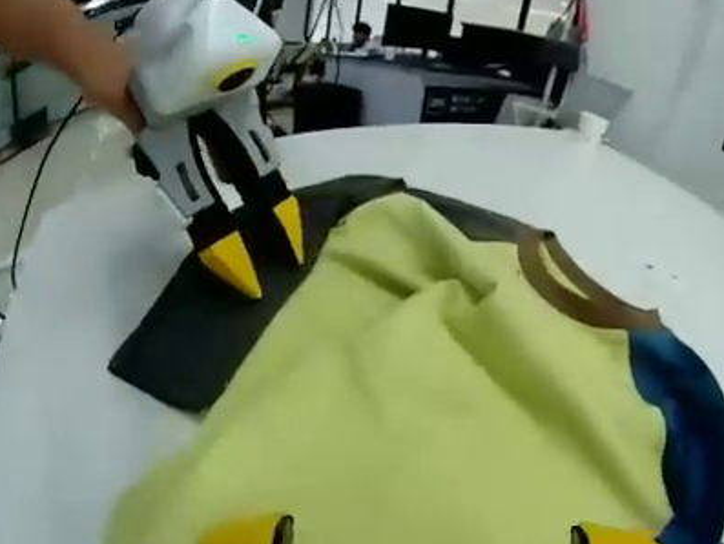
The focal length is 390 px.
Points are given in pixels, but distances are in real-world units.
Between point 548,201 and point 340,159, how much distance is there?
26.1 cm

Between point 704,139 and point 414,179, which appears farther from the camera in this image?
point 704,139

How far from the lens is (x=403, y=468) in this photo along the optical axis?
154 millimetres

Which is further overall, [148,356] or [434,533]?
[148,356]

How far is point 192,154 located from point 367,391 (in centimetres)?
17.7

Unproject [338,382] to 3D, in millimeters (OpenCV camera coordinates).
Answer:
(-13, 56, 194)

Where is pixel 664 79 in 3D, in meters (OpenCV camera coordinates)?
(1.710, -1.312, 1.598)

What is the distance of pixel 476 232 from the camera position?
1.059 feet

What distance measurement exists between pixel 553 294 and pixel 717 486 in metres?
0.18

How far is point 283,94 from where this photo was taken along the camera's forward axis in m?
3.93

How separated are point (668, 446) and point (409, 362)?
0.16 metres

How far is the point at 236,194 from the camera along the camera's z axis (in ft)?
1.27

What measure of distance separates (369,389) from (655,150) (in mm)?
2589

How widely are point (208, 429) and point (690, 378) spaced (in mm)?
281

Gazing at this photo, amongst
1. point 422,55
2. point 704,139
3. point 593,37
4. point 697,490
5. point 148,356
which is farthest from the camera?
point 422,55

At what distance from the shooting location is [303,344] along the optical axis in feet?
0.71

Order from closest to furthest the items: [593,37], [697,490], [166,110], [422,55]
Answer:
[697,490], [166,110], [593,37], [422,55]

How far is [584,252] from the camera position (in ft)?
1.08

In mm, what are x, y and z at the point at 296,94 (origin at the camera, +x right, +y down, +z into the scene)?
(-508, -1299, 2569)

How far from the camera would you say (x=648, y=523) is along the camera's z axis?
116 mm

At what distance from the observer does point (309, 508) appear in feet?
0.45

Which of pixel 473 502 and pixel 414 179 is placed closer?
pixel 473 502

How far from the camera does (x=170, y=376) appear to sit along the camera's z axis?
0.634 ft
